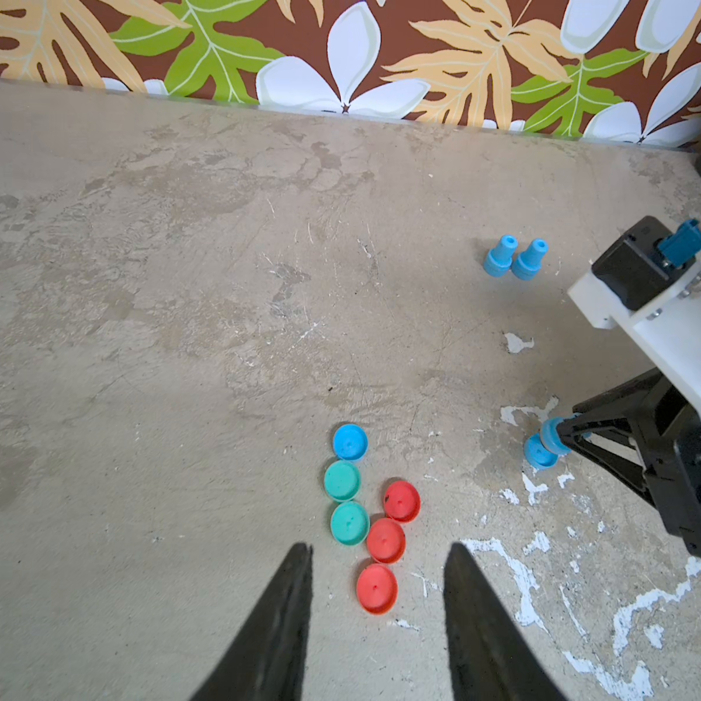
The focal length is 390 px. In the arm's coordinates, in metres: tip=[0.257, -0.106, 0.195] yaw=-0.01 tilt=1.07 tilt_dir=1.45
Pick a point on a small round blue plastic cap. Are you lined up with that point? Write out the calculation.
Small round blue plastic cap: at (349, 441)
Spot straight below the gripper: (323, 601)
Error right in the picture ≈ 0.011 m
Error up in the picture ≈ 0.095 m
Picture right, in the arm's axes = (cos(yaw), sin(yaw)) = (cos(-0.01), sin(-0.01)) = (1.000, -0.010)
Picture up, in the arm's axes = (-sin(yaw), cos(yaw)) = (0.010, 1.000)
Move = error right × picture right + error up × picture up = 0.011 × (1.000, -0.010) + 0.095 × (0.010, 1.000) = (0.012, 0.095) m
Goal = tip + move = (0.257, -0.106) + (0.012, 0.095) = (0.269, -0.011) m
Length of the move = √(0.012² + 0.095²) = 0.096 m
Lined up (within 0.02 m)? 0.096 ≥ 0.02, so no
